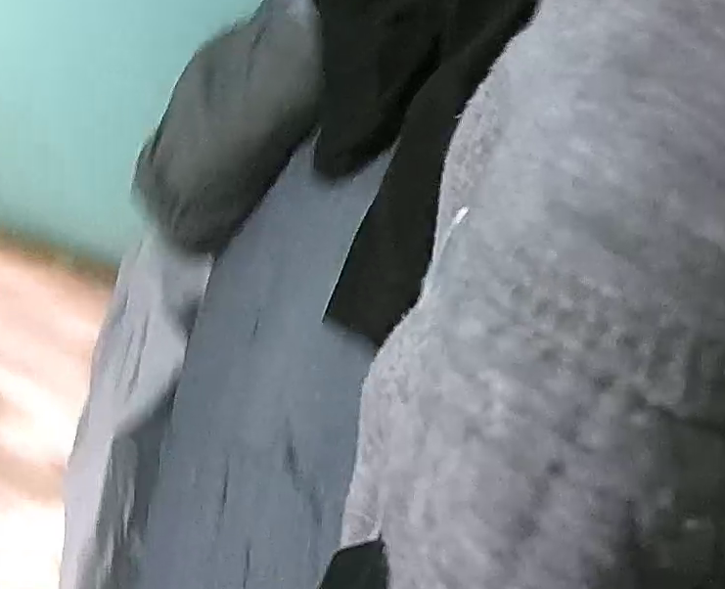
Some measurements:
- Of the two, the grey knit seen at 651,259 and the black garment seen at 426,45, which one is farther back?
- The black garment.
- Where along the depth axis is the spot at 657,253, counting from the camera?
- 5.8 cm.
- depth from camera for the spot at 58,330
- 181.6 cm.
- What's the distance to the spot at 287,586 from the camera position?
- 45.8 cm.
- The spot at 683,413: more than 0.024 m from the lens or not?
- Yep.
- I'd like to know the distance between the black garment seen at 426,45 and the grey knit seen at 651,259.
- 50.3 cm.
